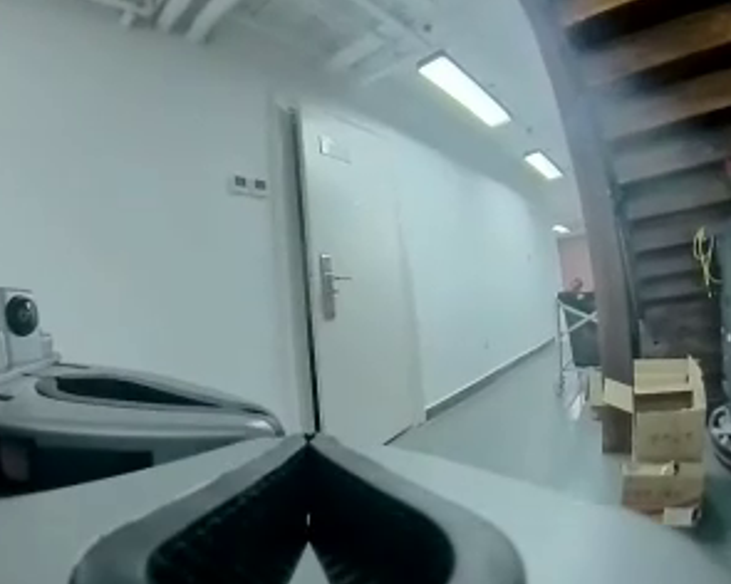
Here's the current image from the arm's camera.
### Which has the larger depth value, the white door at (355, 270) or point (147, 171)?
The white door at (355, 270)

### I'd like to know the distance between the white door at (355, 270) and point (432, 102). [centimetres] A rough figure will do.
187 centimetres

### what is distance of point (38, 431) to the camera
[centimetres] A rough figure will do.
9 centimetres

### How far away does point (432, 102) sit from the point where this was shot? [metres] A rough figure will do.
2.98 metres

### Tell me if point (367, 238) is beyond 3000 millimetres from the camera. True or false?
False

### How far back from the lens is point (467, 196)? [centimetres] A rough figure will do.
328 centimetres

